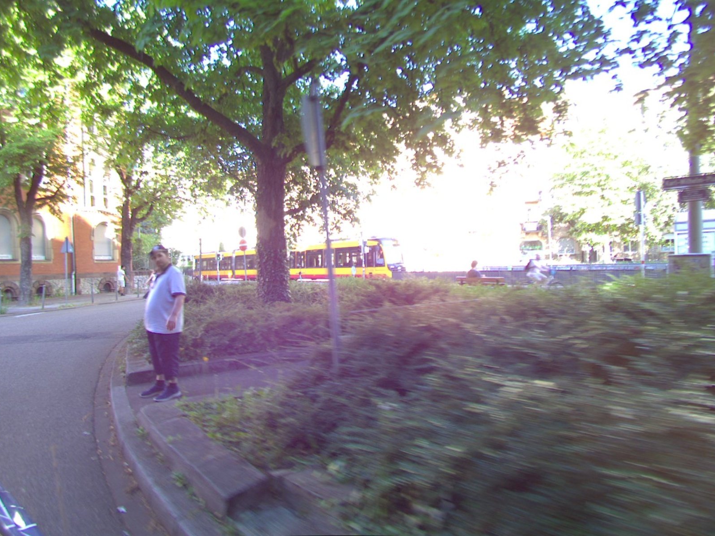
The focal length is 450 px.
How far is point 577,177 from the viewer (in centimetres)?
3725

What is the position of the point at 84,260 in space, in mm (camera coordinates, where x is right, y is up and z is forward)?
(-16858, 439, 27005)

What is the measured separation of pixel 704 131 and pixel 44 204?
24.2 metres

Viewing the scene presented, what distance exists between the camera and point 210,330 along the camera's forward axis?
6.74 m

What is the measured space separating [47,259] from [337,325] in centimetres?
2504

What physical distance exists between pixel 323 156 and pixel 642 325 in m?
2.42

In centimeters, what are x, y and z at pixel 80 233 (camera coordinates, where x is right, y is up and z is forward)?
(-1697, 205, 2680)

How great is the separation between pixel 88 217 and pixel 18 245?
479 cm

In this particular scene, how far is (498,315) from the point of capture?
12.3 ft

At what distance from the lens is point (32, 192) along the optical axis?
1988 cm

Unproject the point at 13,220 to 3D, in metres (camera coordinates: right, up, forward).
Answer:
(-18.08, 2.41, 22.85)

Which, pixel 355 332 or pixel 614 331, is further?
pixel 355 332

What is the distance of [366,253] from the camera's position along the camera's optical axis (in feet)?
105

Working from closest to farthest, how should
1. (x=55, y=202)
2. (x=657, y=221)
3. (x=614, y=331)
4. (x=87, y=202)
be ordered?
(x=614, y=331)
(x=55, y=202)
(x=87, y=202)
(x=657, y=221)

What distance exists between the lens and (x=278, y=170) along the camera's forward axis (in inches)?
397

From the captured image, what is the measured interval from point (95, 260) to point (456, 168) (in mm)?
26938

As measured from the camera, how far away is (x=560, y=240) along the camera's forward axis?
52516mm

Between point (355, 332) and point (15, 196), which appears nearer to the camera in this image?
point (355, 332)

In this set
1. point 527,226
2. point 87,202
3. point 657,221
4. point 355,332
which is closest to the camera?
point 355,332

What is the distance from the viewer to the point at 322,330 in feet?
21.9

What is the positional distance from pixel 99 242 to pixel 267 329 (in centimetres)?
2689

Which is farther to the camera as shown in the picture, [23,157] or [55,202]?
[55,202]

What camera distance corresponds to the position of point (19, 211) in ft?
63.5
